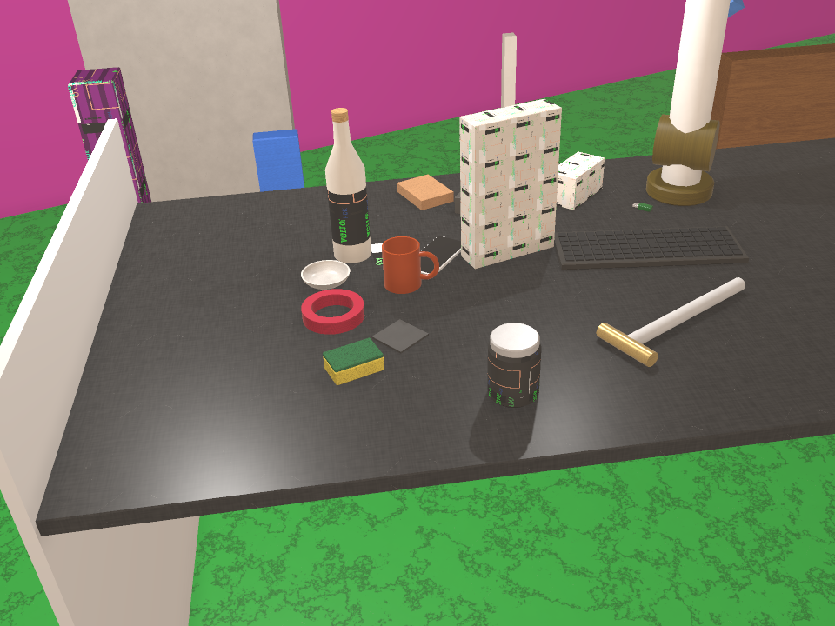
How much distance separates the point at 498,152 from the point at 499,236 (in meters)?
0.17

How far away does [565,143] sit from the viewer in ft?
14.29

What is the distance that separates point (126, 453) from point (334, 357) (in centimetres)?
34.5

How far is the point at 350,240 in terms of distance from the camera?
64.88 inches

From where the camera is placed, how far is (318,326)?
1466mm

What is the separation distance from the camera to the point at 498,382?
1264 millimetres

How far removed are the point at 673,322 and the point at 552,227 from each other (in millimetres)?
349

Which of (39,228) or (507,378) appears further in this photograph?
(39,228)

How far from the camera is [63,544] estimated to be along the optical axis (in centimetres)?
122.8

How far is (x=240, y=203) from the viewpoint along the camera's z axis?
192.2cm

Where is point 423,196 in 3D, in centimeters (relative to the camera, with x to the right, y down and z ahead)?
(1.3, -25.9, 186.4)

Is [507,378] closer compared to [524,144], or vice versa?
[507,378]

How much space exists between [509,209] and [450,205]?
0.962 ft

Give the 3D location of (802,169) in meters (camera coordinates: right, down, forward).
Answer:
(0.896, -0.333, 1.957)

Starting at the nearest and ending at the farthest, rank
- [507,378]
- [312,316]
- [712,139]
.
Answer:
[507,378]
[312,316]
[712,139]

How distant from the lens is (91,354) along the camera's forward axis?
144.9 centimetres

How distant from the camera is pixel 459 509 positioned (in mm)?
2273
